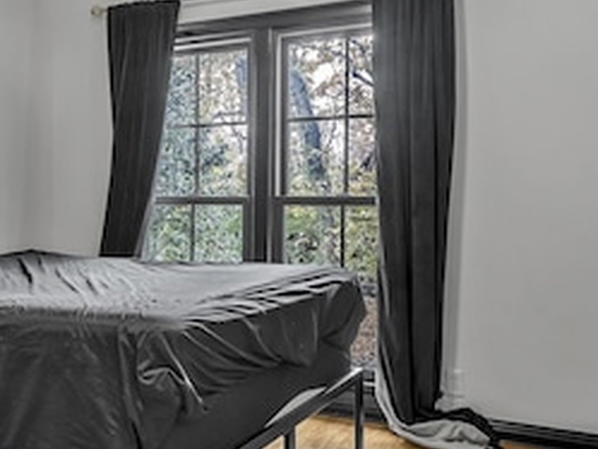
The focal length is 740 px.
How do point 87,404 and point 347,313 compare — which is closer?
point 87,404

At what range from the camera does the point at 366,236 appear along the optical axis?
3.78m

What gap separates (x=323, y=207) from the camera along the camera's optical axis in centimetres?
386

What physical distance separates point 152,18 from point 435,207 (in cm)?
187

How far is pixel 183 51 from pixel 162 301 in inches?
93.6

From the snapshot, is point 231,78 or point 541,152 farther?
point 231,78

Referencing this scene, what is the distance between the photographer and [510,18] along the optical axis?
3418 millimetres

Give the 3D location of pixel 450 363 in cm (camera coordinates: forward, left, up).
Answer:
(352, -67, -64)

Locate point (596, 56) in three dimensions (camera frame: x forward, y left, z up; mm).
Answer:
(3291, -1221, 704)

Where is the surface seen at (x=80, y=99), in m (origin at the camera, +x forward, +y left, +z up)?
(4.30, 1.31, 0.75)

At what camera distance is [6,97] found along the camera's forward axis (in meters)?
4.09

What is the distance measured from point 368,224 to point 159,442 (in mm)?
2160

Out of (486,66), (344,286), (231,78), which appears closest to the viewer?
(344,286)

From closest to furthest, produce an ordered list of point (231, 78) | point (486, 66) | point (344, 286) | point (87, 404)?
point (87, 404), point (344, 286), point (486, 66), point (231, 78)

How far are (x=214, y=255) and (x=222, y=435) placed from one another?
2.12 metres

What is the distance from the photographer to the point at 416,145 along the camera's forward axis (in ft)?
11.2

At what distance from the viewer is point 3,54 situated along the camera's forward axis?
160 inches

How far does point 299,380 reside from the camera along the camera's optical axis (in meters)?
2.53

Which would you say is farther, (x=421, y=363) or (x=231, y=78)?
(x=231, y=78)

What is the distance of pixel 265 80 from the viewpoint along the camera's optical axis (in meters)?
3.93

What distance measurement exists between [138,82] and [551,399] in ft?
8.47

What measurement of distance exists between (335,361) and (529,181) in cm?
123

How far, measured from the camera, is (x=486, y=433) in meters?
3.32
